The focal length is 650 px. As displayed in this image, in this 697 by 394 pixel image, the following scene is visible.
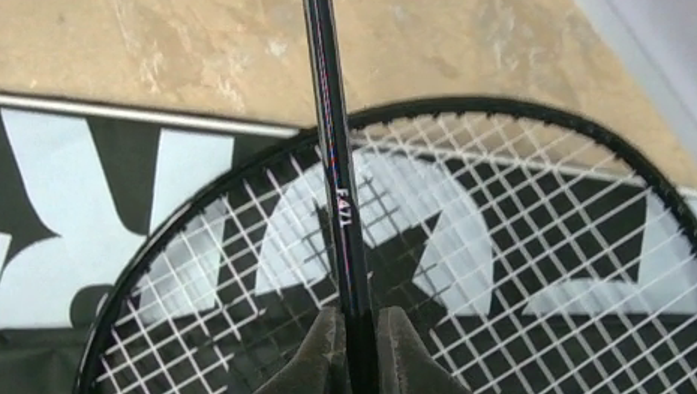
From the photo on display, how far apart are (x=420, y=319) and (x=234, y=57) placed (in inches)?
5.17

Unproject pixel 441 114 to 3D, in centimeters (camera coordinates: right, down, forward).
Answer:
(3.8, -3.3, 26.9)

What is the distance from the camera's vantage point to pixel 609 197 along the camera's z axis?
254 mm

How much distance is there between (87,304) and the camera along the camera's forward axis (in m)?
0.24

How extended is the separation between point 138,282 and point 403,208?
0.10 meters

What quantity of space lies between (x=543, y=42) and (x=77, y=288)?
21.5 centimetres

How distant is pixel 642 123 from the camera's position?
0.922ft

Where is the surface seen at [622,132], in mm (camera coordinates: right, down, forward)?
(119, -28, 280)

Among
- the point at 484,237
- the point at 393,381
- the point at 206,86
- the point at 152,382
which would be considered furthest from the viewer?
the point at 206,86

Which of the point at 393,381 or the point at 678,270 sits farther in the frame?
the point at 678,270

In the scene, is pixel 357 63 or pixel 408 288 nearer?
pixel 408 288

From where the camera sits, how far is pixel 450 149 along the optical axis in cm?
26.2

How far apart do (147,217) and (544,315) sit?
0.15 meters

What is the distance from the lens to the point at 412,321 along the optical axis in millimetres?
240

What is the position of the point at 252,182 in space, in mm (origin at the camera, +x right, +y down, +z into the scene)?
(-36, -5, 251)

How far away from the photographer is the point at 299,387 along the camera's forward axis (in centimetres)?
9.3

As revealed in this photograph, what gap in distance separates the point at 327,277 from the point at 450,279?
0.05m

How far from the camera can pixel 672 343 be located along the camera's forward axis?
0.24 metres

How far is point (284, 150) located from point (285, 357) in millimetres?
78

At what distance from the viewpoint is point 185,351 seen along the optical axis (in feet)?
0.77

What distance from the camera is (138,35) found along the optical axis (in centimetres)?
27.4

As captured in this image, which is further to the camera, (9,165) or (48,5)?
(48,5)

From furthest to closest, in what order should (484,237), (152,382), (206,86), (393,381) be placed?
(206,86)
(484,237)
(152,382)
(393,381)
